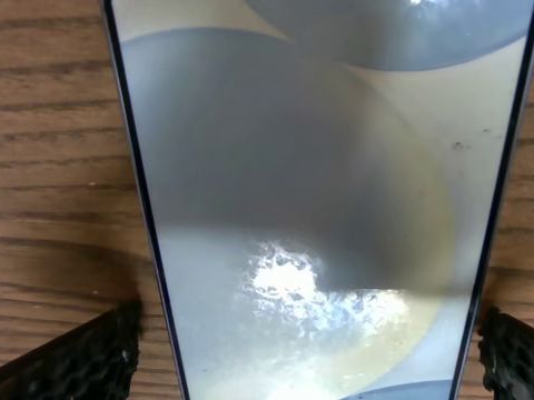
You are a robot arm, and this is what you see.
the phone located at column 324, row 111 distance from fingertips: 6cm
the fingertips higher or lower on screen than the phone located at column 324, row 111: lower
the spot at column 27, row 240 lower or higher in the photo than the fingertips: higher
